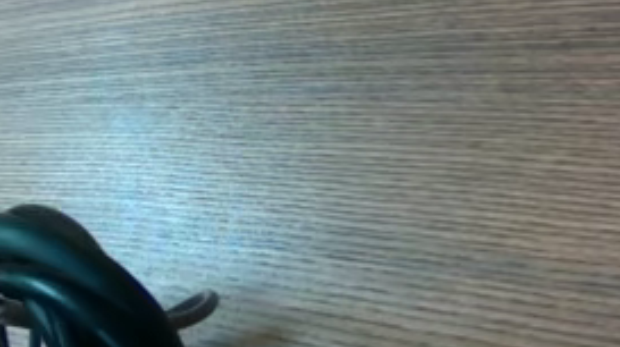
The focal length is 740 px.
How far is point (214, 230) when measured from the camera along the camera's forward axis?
0.23 m

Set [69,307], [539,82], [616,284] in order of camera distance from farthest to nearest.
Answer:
[539,82] > [616,284] > [69,307]

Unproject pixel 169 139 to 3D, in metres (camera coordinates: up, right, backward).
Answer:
(0.012, -0.049, -0.250)

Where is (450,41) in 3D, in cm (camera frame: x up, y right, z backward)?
(3.6, 3.8, -22.0)

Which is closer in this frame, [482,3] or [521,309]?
[521,309]

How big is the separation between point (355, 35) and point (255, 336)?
96mm

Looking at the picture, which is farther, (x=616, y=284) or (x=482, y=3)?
(x=482, y=3)

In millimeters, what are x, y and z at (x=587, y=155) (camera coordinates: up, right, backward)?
(4, 66, -197)

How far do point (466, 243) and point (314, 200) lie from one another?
45 mm

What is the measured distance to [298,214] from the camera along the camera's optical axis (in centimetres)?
22.3

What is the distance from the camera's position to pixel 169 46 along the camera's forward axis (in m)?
0.26

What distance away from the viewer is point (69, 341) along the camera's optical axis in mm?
91

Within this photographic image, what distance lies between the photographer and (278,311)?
21.7 cm

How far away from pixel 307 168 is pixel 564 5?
0.260 feet

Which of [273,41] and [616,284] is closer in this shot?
[616,284]

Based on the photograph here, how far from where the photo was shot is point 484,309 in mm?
195

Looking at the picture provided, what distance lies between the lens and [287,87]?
23.7cm

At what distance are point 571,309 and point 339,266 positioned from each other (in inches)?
2.33

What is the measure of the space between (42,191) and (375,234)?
0.433ft

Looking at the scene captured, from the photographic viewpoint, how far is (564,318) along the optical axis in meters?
0.19

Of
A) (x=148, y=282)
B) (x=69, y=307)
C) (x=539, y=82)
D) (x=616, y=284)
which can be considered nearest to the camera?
(x=69, y=307)

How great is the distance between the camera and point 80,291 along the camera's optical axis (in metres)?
0.09

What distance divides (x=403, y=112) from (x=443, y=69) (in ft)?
0.05
